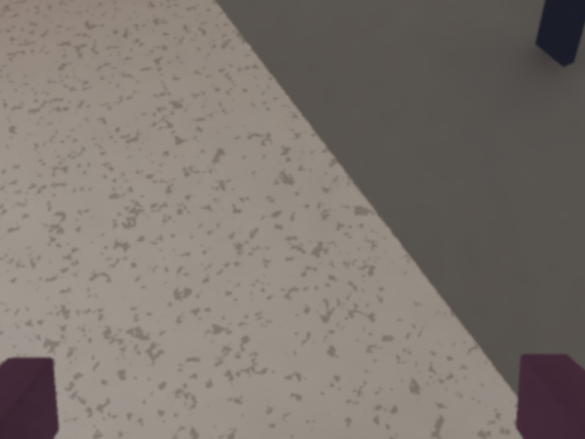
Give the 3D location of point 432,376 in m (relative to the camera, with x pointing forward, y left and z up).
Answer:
(0.473, -0.091, -0.102)

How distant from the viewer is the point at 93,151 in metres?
0.63

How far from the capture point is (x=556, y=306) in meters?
1.44

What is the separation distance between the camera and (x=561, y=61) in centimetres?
185.6

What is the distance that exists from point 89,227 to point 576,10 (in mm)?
1513

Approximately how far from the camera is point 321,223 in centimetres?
55.9

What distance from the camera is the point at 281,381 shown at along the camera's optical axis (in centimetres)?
47.9

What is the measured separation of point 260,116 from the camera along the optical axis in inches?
25.18

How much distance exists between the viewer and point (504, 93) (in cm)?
182.3

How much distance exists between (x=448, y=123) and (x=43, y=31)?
3.971ft

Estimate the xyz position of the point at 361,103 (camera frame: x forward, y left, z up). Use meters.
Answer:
(1.843, -0.174, 0.296)

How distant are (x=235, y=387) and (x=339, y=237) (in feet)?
0.46

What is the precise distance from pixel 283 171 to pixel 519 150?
4.049 ft

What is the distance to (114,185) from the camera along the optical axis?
60.1 cm

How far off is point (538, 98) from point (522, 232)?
0.43m

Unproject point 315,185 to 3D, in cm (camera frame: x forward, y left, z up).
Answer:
(58.4, -1.8, 2.7)

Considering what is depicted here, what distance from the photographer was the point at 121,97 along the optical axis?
26.43 inches
